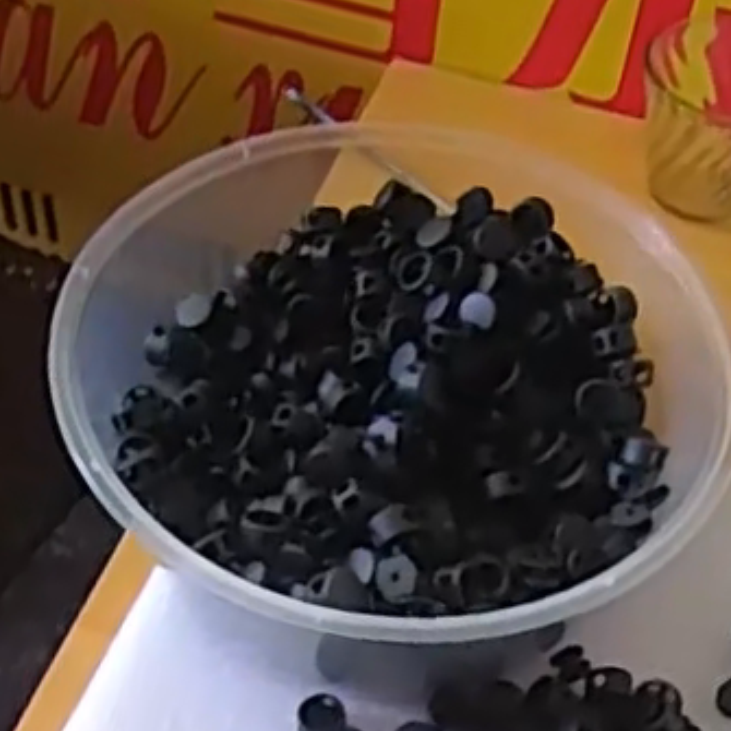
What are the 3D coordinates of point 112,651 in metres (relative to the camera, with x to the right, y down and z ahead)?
(-0.095, 0.108, 0.491)

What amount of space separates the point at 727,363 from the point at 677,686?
12.3cm

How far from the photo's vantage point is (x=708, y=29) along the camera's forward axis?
27.29 inches

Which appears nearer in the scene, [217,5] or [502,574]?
[502,574]

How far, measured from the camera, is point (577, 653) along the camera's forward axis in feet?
1.611

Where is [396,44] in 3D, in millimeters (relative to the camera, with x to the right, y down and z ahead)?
(18, -189, 775)

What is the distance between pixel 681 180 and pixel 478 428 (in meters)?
0.235

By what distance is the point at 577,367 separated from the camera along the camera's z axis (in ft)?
1.750

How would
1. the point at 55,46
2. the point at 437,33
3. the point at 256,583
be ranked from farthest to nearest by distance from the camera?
the point at 55,46
the point at 437,33
the point at 256,583

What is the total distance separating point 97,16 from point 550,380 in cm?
47.5

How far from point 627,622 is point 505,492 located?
0.070 metres

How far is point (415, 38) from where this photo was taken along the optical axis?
2.531 feet

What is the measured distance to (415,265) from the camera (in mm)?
548

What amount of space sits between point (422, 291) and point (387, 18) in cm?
28.3

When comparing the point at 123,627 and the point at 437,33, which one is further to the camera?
the point at 437,33

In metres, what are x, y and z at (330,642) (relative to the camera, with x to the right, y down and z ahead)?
(-0.013, 0.102, 0.479)

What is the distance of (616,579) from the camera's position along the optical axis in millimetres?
417

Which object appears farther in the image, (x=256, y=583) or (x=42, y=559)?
(x=42, y=559)

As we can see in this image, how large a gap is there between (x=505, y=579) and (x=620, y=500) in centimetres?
7.0

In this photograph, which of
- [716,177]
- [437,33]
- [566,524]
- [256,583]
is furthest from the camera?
[437,33]

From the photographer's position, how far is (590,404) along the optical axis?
0.525m

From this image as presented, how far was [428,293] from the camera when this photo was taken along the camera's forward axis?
54.5 cm

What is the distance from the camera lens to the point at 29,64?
91.4 centimetres
